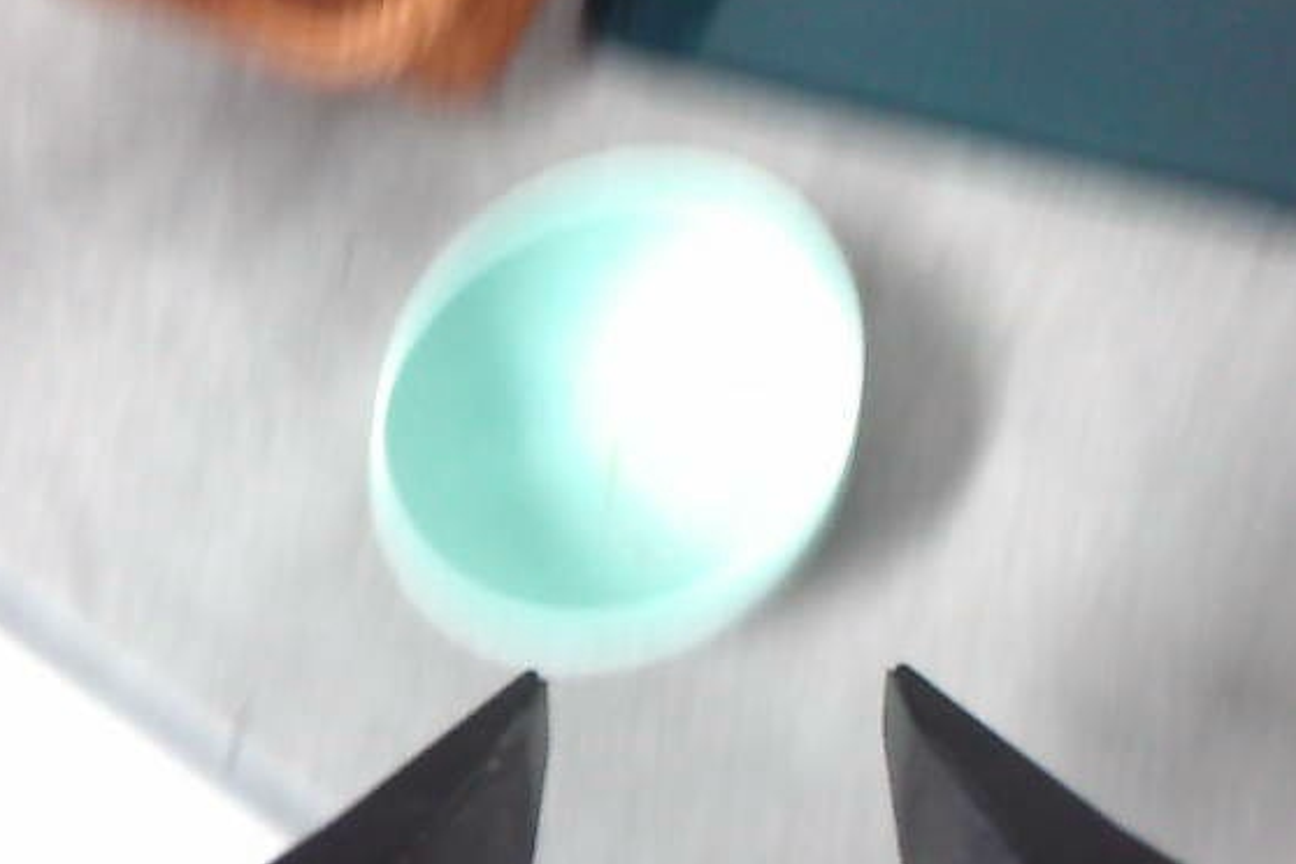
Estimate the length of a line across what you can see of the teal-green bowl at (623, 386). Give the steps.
Actual size ≈ 16.0 cm
Edges: (565, 671), (669, 149)
Size in the image = √((669 − 565)² + (671 − 149)²) = 532 px
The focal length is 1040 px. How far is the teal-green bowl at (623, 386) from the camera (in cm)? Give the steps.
Distance from the camera = focal length × actual size / size in the image = 1040 × 16.0 / 532 = 31.3 cm
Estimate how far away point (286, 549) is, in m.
0.318
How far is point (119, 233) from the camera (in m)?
0.387
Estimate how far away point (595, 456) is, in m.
0.297
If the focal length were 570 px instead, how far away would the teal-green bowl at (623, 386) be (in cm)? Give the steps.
Distance from the camera = focal length × actual size / size in the image = 570 × 16.0 / 532 = 17.1 cm
